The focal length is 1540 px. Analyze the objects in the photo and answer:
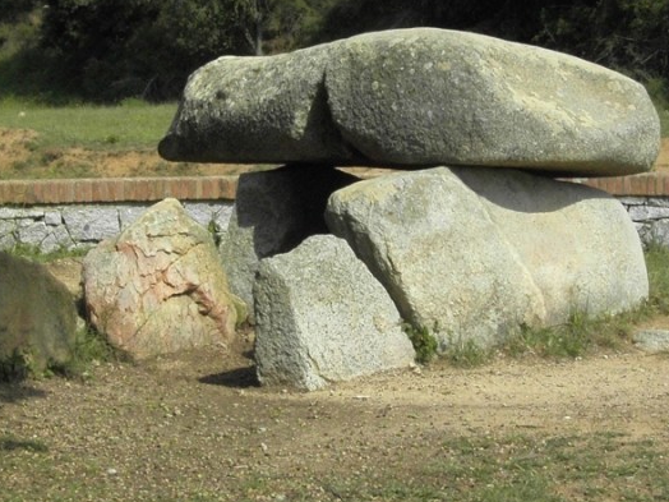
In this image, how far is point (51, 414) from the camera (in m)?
7.44

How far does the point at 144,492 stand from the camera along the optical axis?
6.16m

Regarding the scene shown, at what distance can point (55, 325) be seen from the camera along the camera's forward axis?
27.3 feet

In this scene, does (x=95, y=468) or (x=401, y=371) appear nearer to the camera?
(x=95, y=468)

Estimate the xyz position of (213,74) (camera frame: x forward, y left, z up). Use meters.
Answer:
(9.79, 0.77, 1.12)

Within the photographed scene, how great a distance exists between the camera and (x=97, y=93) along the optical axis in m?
26.7

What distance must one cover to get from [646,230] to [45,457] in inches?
281

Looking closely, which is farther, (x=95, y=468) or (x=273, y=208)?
(x=273, y=208)

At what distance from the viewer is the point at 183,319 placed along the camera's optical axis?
29.8 feet

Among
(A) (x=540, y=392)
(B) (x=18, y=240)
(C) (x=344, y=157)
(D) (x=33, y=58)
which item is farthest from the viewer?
(D) (x=33, y=58)

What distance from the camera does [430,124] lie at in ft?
28.2

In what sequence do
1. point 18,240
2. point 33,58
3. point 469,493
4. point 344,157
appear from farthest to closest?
1. point 33,58
2. point 18,240
3. point 344,157
4. point 469,493

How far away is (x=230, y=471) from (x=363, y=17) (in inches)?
847

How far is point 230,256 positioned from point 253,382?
6.61 ft

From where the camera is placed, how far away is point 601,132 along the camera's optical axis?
29.0 feet

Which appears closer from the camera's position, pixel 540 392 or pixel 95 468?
pixel 95 468

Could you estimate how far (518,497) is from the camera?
5907 mm

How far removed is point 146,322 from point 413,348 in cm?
160

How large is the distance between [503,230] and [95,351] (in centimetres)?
248

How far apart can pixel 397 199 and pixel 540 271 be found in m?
1.14

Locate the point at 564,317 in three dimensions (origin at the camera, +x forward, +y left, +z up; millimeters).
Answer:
(9185, -1373, -396)

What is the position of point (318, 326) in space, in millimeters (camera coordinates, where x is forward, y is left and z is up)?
(7958, 83, -390)

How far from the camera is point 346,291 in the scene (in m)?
8.12
